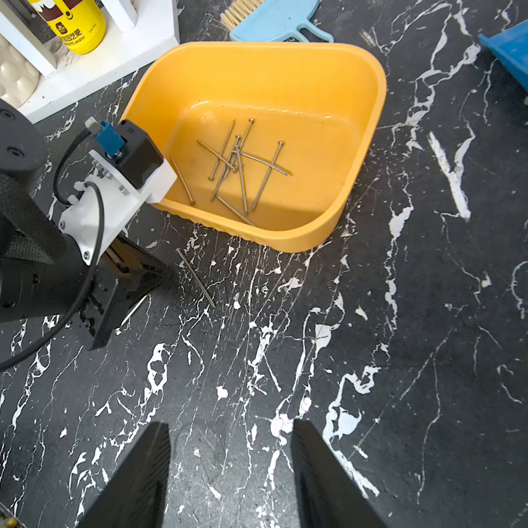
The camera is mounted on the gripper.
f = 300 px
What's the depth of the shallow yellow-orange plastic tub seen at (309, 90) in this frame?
roughly 28.5 centimetres
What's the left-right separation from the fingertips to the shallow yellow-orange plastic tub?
right by 7.4 centimetres
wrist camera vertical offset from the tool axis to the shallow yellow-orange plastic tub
up by 10.2 centimetres
